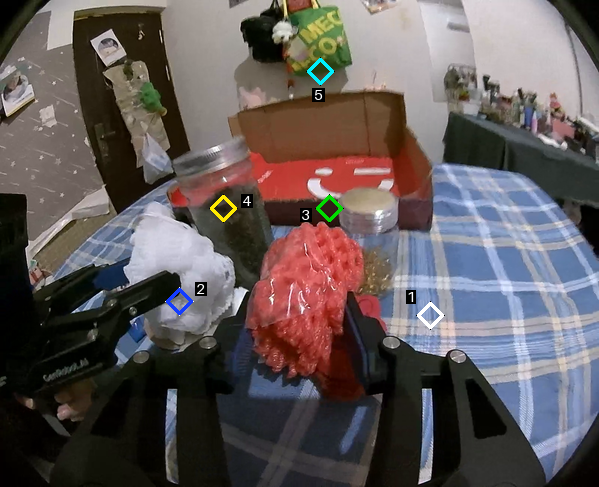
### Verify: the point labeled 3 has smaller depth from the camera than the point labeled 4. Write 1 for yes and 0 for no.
0

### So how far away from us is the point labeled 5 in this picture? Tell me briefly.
Roughly 37.7 inches from the viewpoint.

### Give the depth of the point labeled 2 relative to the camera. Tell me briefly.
Approximately 4.9 inches.

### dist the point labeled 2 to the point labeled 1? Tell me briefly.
Around 6.8 inches.

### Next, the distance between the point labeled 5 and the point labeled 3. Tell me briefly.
Roughly 43.4 inches in a straight line.

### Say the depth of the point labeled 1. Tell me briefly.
Depth: 5.6 inches.

